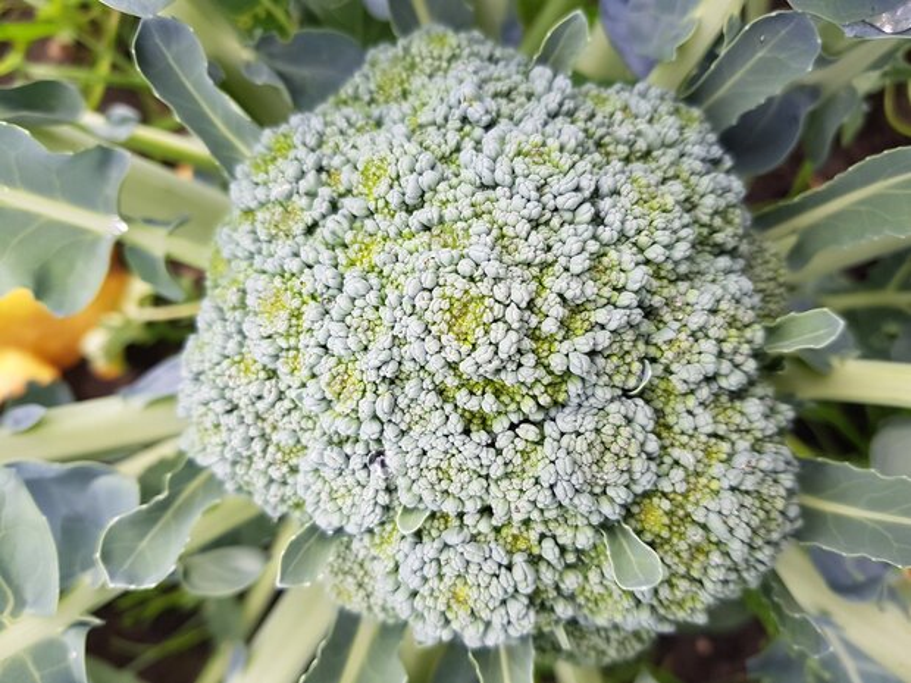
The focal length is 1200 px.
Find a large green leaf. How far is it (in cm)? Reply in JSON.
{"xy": [193, 90], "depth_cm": 34.0}
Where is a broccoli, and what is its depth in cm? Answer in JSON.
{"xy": [498, 350], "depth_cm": 30.3}
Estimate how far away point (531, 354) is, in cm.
30.7
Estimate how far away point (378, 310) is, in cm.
31.4
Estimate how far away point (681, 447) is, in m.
0.32
